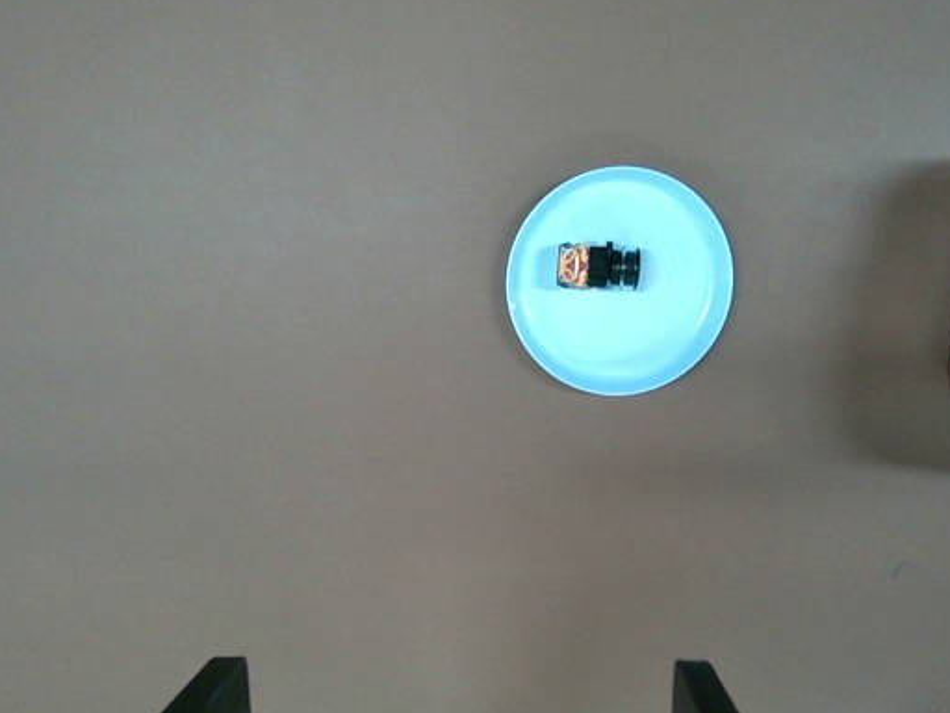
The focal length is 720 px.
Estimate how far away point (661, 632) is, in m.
0.682
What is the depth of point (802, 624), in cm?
67.4
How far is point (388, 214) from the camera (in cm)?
60.8
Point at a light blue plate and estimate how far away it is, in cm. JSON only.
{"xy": [602, 340], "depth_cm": 61.8}
